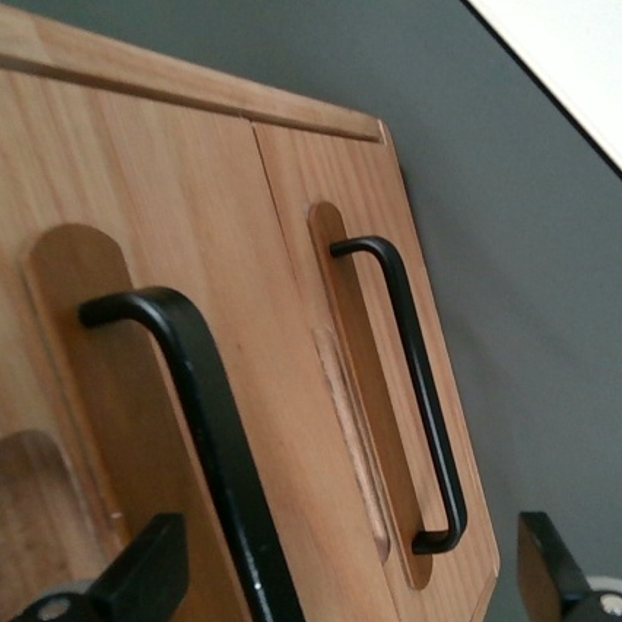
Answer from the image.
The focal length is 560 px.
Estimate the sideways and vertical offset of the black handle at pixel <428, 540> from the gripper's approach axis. 3.4 cm to the right, 7.7 cm down
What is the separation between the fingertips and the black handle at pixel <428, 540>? 15.9 cm
